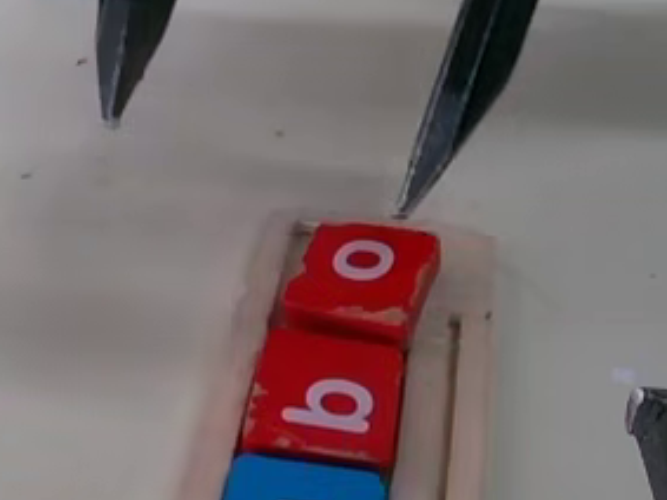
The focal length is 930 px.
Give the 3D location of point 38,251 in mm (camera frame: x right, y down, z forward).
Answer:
(-74, 0, 229)

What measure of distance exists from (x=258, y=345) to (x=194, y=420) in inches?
1.04

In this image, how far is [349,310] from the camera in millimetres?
212

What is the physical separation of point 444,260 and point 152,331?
7.6 cm

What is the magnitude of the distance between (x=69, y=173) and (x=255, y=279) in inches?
2.58

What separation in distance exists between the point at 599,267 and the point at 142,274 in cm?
11.5

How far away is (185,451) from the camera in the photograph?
0.614ft

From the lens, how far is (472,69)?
0.214m

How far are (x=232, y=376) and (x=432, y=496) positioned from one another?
0.051 meters

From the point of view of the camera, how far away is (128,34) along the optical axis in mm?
229

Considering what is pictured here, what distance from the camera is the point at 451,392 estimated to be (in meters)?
0.208

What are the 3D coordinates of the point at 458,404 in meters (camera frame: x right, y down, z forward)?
(0.027, 0.034, 0.203)

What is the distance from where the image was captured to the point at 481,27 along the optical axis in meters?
0.216

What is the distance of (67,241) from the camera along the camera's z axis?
0.232 metres

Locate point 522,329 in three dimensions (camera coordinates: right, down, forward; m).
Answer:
(0.044, 0.019, 0.227)

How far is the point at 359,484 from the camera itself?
182mm

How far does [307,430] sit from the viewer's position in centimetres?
19.1
